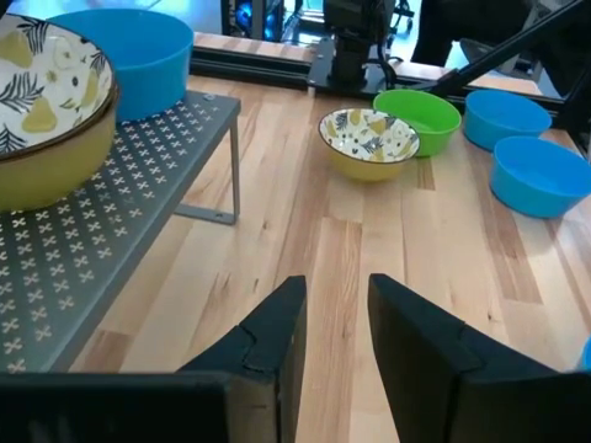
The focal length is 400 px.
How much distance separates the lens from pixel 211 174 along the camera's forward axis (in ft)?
1.588

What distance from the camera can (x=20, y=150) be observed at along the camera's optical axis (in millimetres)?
183

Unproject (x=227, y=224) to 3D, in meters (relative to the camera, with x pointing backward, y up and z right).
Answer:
(-0.426, -0.003, -0.072)

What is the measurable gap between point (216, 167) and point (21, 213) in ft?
0.920

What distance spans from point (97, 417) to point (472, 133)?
622 mm

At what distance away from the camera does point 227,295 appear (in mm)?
363

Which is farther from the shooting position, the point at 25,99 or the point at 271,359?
the point at 25,99

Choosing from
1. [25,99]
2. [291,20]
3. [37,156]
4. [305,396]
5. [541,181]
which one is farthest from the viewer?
[291,20]

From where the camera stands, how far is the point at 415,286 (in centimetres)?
38.4

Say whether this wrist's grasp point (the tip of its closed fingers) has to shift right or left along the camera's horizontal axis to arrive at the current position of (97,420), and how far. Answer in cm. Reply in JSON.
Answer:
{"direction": "left", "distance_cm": 3.1}

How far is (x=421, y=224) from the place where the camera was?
447 mm

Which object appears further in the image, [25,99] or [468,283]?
[468,283]

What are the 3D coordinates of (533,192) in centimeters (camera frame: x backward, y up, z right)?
(-44.3, 3.3, 27.0)

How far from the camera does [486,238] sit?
43.9 centimetres

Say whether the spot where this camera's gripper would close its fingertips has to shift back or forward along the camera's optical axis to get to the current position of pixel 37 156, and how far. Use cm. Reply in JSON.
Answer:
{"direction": "forward", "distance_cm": 7.8}

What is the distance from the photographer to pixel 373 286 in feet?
0.327

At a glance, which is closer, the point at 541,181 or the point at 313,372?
the point at 313,372

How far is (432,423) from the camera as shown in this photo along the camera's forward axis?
6.7 cm

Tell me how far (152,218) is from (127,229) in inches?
0.58

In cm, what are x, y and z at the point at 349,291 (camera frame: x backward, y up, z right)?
(-37.6, -6.6, 5.1)

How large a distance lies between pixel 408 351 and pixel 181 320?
298 mm

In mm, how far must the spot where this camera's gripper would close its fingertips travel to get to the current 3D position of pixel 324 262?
289

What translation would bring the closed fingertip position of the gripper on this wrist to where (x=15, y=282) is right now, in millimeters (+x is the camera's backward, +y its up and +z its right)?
(-84, -9, -148)

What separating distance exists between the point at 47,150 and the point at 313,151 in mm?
378

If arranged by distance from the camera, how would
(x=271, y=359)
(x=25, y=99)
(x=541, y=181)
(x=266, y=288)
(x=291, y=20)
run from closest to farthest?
1. (x=271, y=359)
2. (x=25, y=99)
3. (x=266, y=288)
4. (x=541, y=181)
5. (x=291, y=20)

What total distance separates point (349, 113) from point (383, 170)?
0.110m

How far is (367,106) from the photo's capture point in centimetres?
63.4
